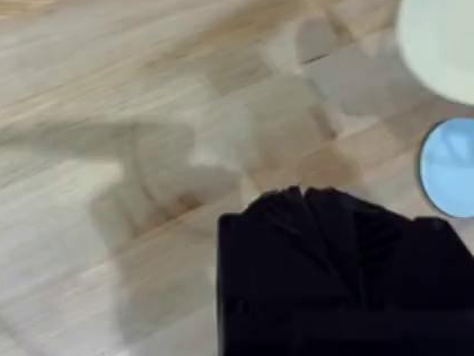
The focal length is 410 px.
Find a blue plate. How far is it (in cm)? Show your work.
Pixel: (462, 167)
Edge pixels: (461, 118), (461, 217)
Span in the image = 217 - 118 = 99 px
Physical span ≈ 11.5 cm
Depth = focal length * physical span / span in the image = 410 * 11.5 / 99 = 47.6 cm
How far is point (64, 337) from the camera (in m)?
0.372
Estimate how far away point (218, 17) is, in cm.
41.6
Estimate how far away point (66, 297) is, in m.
0.373
